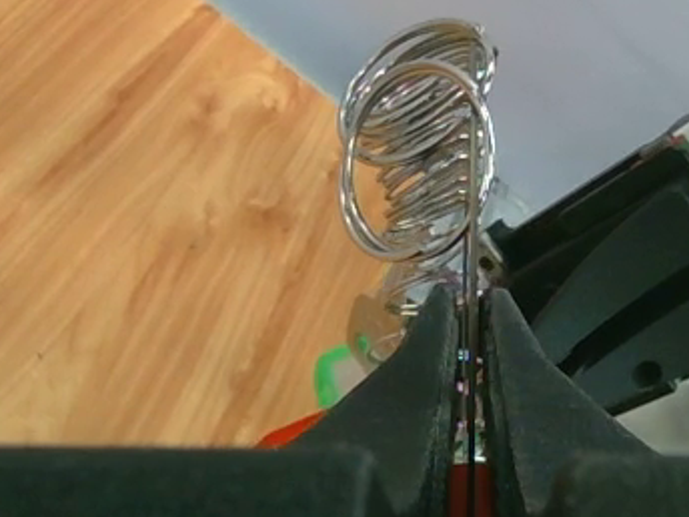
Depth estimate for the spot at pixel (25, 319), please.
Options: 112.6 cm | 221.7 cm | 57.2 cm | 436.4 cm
57.2 cm
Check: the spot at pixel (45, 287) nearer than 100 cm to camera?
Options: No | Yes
Yes
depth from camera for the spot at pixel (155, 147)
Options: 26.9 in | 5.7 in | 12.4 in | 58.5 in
26.9 in
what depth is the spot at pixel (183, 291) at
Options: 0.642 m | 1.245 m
0.642 m
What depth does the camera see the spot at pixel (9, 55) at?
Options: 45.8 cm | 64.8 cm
64.8 cm
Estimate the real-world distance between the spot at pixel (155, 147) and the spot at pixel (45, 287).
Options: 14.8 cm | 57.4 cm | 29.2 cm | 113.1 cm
14.8 cm
